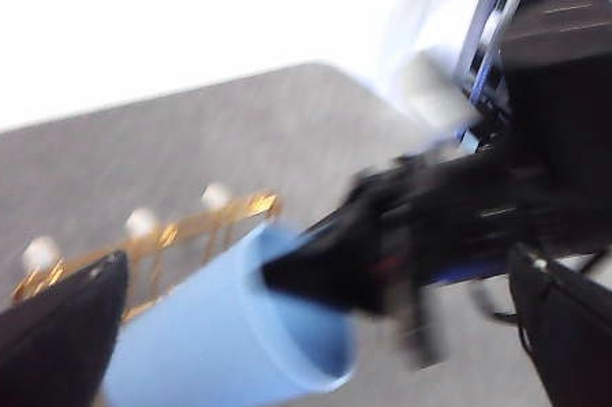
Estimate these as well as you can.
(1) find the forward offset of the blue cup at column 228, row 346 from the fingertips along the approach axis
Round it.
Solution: 5 inches
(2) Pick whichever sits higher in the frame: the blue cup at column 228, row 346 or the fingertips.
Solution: the fingertips
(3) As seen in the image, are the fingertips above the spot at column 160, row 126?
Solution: no
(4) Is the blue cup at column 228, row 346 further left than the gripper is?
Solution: yes
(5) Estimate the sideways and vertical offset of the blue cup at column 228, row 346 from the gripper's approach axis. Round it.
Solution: 2 inches left and 5 inches down
